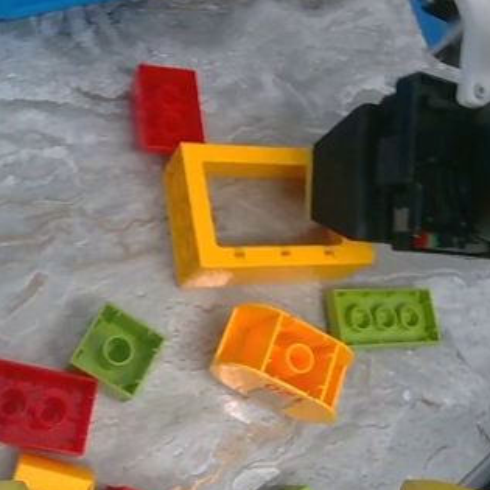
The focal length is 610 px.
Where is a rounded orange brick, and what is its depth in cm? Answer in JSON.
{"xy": [285, 361], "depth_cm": 27.0}
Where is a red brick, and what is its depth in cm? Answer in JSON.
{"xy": [168, 108], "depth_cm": 30.6}
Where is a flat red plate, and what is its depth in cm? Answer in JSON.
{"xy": [5, 402], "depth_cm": 24.3}
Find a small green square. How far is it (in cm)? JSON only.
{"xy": [117, 349], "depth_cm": 26.9}
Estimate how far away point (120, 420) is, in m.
0.276
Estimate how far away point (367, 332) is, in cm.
32.7
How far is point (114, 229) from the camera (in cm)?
30.2
